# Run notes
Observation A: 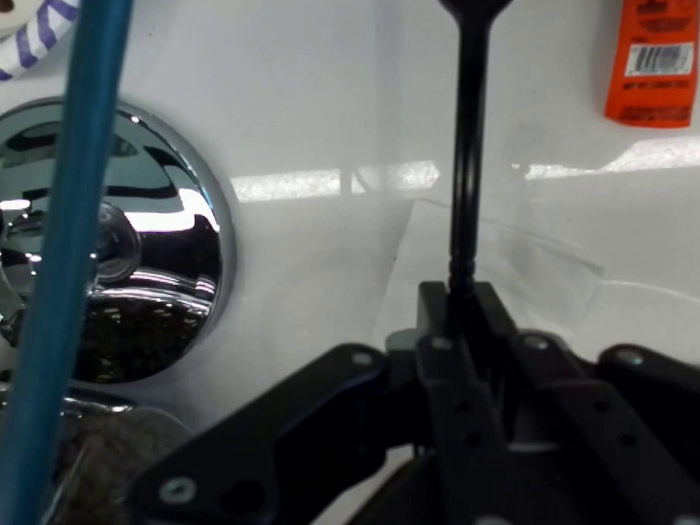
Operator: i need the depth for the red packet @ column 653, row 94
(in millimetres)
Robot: In this image, the depth of the red packet @ column 653, row 94 is roughly 203mm.
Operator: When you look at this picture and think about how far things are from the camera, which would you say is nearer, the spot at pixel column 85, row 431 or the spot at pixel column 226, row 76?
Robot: Comparing the spot at pixel column 85, row 431 and the spot at pixel column 226, row 76, the smaller distance from the camera belongs to the spot at pixel column 85, row 431.
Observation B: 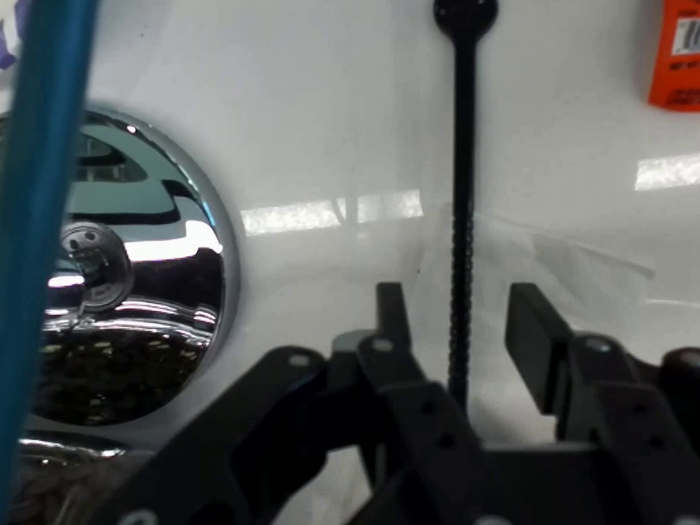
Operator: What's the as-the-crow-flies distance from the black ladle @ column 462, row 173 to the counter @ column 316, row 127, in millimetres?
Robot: The black ladle @ column 462, row 173 and the counter @ column 316, row 127 are 57mm apart.
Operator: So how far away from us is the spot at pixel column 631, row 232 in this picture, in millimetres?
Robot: Along the camera's viewing axis, the spot at pixel column 631, row 232 is 204mm out.
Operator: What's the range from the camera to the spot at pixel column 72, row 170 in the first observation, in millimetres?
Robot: The spot at pixel column 72, row 170 in the first observation lies at roughly 97mm from the camera.
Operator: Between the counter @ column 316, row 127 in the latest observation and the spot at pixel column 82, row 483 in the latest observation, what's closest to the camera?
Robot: From the camera's viewpoint, the closer of the counter @ column 316, row 127 in the latest observation and the spot at pixel column 82, row 483 in the latest observation is the spot at pixel column 82, row 483 in the latest observation.
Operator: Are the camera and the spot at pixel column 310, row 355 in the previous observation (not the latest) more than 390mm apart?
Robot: No.
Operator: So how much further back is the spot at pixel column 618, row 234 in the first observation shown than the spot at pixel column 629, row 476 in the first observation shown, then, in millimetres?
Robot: The front-to-back separation from the spot at pixel column 629, row 476 in the first observation shown back to the spot at pixel column 618, row 234 in the first observation shown is 149mm.
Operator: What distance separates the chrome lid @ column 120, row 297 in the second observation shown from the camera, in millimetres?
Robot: The estimated depth of the chrome lid @ column 120, row 297 in the second observation shown from the camera is 222mm.
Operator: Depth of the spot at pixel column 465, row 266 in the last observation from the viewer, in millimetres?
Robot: Measured from the camera, the spot at pixel column 465, row 266 in the last observation is 212mm away.
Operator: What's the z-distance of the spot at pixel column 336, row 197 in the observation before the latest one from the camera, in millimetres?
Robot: By my estimate, the spot at pixel column 336, row 197 in the observation before the latest one is 240mm from the camera.
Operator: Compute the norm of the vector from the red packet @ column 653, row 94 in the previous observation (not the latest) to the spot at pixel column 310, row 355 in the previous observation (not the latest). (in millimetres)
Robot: The real-world distance between the red packet @ column 653, row 94 in the previous observation (not the latest) and the spot at pixel column 310, row 355 in the previous observation (not the latest) is approximately 175mm.
